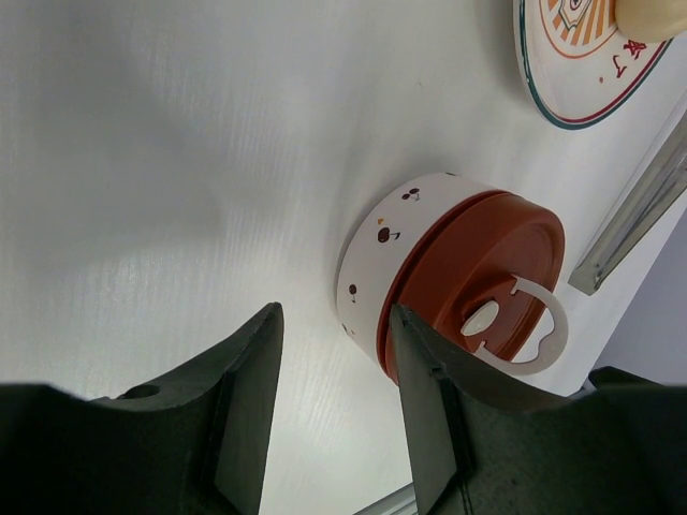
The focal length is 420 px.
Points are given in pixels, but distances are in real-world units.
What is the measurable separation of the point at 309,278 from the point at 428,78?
112mm

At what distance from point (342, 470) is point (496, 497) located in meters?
0.291

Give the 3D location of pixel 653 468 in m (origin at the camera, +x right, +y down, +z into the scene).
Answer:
(0.024, 0.016, 0.032)

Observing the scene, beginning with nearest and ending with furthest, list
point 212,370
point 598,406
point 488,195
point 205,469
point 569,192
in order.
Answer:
1. point 598,406
2. point 205,469
3. point 212,370
4. point 488,195
5. point 569,192

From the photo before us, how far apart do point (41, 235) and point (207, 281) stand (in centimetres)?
6.1

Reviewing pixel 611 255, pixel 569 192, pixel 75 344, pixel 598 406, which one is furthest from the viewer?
pixel 611 255

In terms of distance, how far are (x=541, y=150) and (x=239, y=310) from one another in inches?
8.98

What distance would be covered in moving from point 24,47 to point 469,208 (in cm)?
16.1

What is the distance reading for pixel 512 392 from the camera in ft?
0.239

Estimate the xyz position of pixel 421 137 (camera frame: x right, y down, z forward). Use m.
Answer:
(0.039, -0.063, 0.212)

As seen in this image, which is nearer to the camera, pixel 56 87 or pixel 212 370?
pixel 212 370

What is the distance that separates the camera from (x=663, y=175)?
1.360 ft

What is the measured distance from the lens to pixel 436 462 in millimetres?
86

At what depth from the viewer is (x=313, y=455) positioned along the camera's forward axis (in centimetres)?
28.7

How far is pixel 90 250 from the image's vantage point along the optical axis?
0.465 feet

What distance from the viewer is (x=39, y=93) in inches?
4.54

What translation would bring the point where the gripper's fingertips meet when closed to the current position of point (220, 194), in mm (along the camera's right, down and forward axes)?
(-46, -45, 12)

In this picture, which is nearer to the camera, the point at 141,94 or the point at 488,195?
the point at 141,94

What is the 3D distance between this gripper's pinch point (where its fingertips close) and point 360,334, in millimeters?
59

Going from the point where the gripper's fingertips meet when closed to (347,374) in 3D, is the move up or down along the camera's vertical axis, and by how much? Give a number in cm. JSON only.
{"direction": "down", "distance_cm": 5.3}

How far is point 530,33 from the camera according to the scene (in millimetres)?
215

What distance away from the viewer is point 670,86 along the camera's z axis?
0.365 metres

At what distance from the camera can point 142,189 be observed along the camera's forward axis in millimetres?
143

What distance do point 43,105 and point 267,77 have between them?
7.1cm

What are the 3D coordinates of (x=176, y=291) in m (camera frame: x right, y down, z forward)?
(-0.068, 0.012, 0.169)

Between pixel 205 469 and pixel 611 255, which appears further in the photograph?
pixel 611 255

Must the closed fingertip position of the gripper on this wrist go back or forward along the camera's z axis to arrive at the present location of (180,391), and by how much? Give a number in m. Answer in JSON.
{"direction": "back", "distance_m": 0.076}
